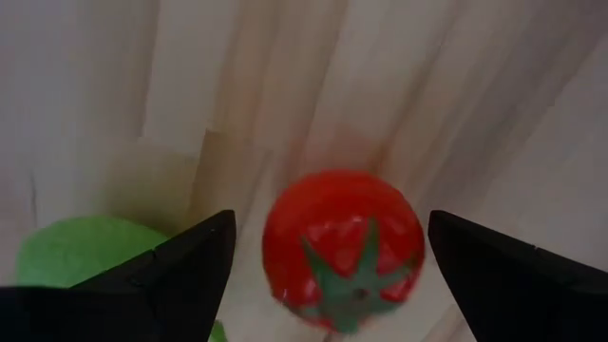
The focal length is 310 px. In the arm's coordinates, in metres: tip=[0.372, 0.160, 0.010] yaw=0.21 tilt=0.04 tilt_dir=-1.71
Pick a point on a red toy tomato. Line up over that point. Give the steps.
Red toy tomato: at (342, 247)
Going straight down, the gripper lands at: (334, 227)
Gap right in the picture ~ 0.000 m
Gap up in the picture ~ 0.007 m (measured parallel to the ground, though from here the point appears below the landing spot)
Picture right, in the arm's axes = (cos(yaw), sin(yaw)) = (cos(0.21), sin(0.21)) = (0.978, 0.208)
Picture up, in the arm's axes = (-sin(yaw), cos(yaw)) = (-0.208, 0.978)
Move = gap right * picture right + gap up * picture up = 0.000 * (0.978, 0.208) + 0.007 * (-0.208, 0.978) = (-0.001, 0.007) m
Target = tip + move = (0.372, 0.160) + (-0.001, 0.007) = (0.371, 0.167) m
Distance to move = sqrt((-0.001)**2 + 0.007**2) = 0.007 m
Lined up to begin with (within 0.02 m)? 0.007 < 0.02, so yes
